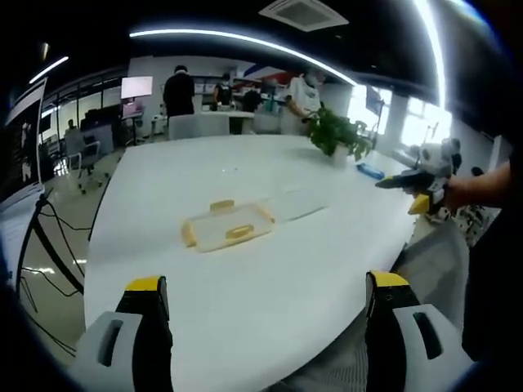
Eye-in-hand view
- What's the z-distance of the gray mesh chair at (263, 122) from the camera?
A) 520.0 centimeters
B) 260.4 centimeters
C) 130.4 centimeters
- B) 260.4 centimeters
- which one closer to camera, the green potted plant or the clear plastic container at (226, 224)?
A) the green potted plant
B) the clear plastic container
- B) the clear plastic container
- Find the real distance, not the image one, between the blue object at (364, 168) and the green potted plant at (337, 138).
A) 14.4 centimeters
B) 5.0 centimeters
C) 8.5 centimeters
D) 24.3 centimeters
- D) 24.3 centimeters
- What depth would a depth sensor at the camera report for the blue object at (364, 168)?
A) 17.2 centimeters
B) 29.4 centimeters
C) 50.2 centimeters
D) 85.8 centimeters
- D) 85.8 centimeters
